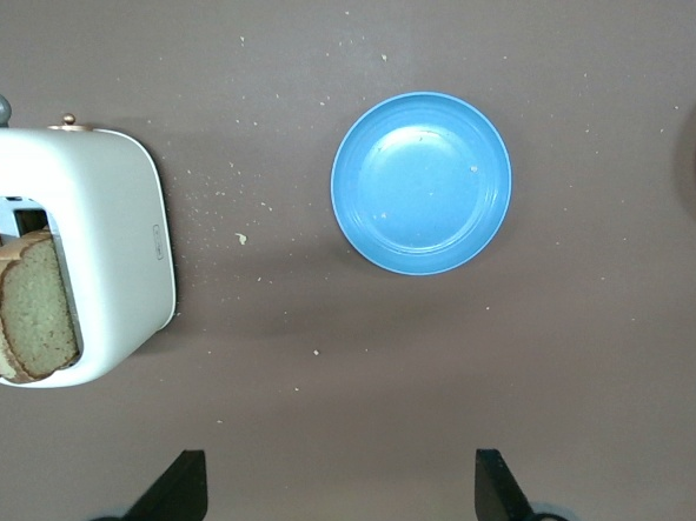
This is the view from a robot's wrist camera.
* **remaining stroke from fingertips to the toaster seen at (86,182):** 21.0 cm.
* **the bread slice seen at (33,341) left-right relation to gripper:** Left.
* **Wrist image vertical direction from the gripper axis for the blue plate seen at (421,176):** Up.
* **depth of the bread slice seen at (33,341):** 34.3 cm.
* **left or right from the jaws to the toaster:** Left.
